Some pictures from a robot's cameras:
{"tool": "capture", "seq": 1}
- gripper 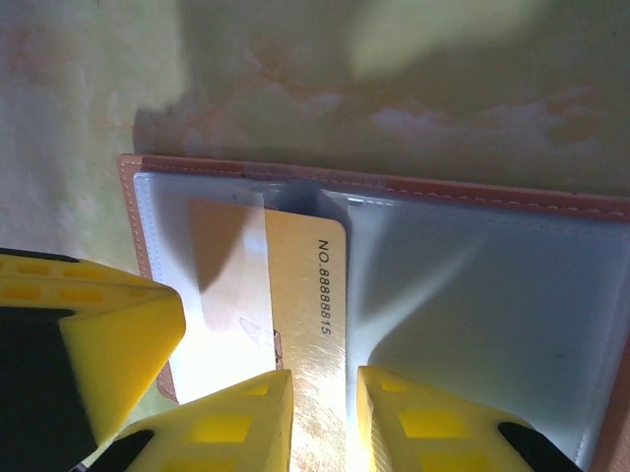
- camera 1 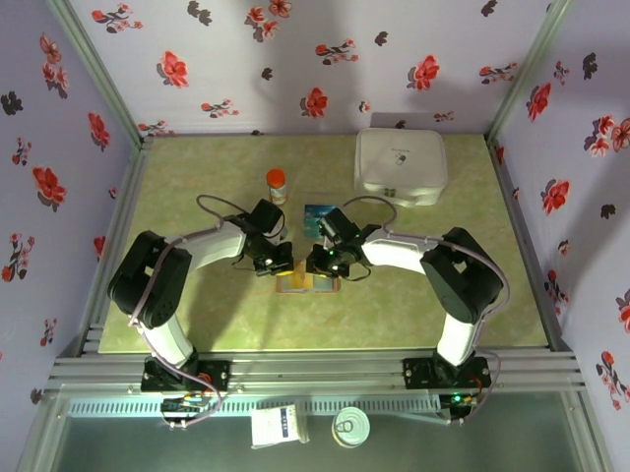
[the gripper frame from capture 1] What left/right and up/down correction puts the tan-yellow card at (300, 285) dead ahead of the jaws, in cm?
left by 0.6 centimetres, up by 1.5 centimetres
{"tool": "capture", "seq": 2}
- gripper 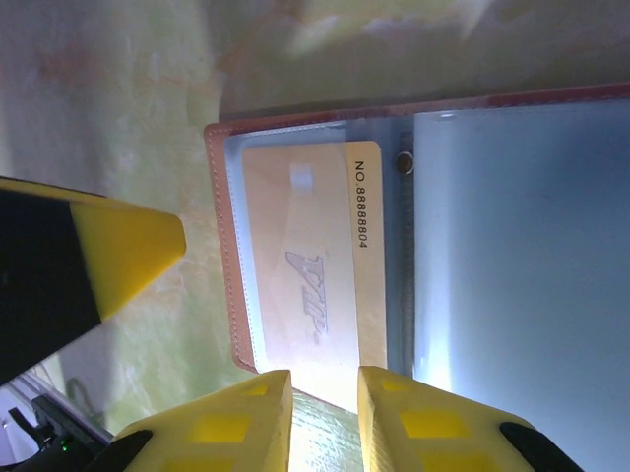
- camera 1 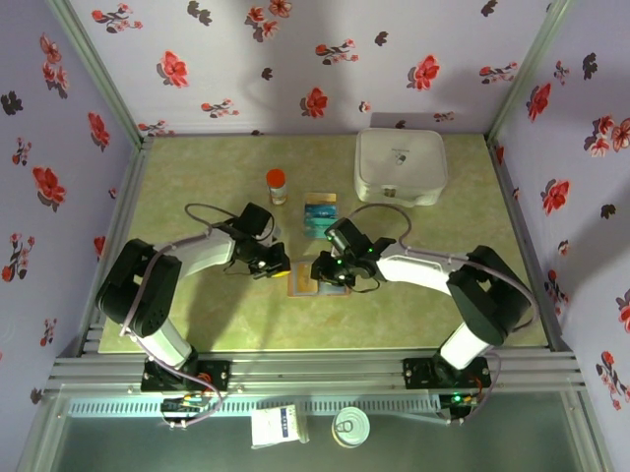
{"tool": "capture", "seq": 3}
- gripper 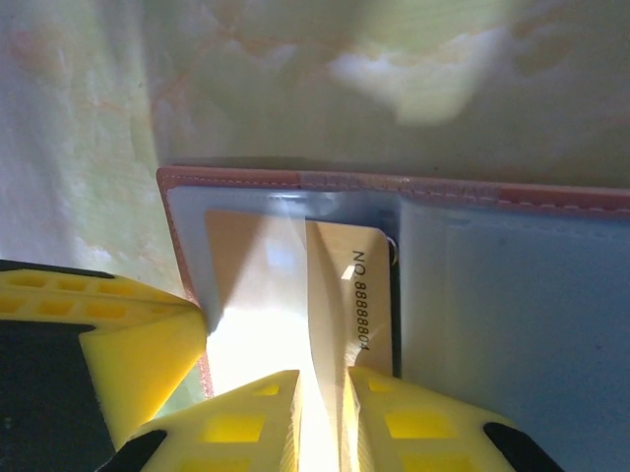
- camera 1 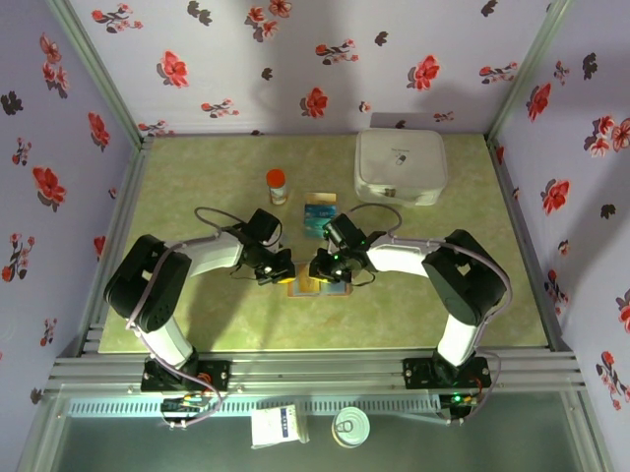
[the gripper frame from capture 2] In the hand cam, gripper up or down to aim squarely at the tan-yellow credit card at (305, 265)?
up
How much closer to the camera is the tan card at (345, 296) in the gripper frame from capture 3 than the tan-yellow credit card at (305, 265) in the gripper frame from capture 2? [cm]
3.8 centimetres
